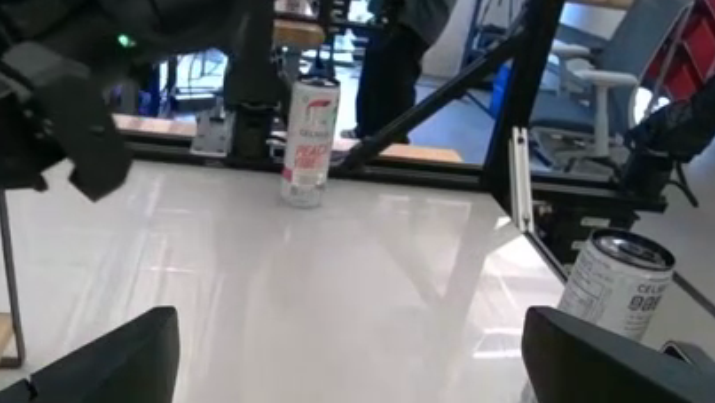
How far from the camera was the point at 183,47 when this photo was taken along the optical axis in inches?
10.32

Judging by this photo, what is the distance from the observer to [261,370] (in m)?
0.462

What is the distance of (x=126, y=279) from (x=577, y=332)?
1.683 ft

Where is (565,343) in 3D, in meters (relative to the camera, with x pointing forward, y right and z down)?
(0.095, 0.033, 0.023)

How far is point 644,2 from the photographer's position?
11.793 feet

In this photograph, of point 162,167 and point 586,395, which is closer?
point 586,395

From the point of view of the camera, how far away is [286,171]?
2.452 ft

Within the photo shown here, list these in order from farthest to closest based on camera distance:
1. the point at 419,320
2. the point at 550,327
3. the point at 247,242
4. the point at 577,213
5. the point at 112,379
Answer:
the point at 577,213 → the point at 247,242 → the point at 419,320 → the point at 550,327 → the point at 112,379

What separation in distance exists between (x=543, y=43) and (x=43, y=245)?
2.258 feet

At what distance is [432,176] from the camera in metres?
0.928

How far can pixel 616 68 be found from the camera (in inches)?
141.74

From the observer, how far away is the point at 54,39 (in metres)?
0.208

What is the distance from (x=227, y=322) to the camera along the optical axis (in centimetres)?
50.8

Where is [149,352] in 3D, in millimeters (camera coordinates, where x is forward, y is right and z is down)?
(86, -32, 24)

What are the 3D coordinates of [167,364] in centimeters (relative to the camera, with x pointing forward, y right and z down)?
(9.5, -3.3, 2.8)

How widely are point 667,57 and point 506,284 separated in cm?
370.0

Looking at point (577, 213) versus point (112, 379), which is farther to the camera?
point (577, 213)

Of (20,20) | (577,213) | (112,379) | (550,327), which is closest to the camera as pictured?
(112,379)

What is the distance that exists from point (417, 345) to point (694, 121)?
66.5 cm

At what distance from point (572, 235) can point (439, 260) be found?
0.418 metres

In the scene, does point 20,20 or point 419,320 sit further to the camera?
point 419,320

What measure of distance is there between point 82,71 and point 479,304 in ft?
1.684

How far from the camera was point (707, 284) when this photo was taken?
2.619 m
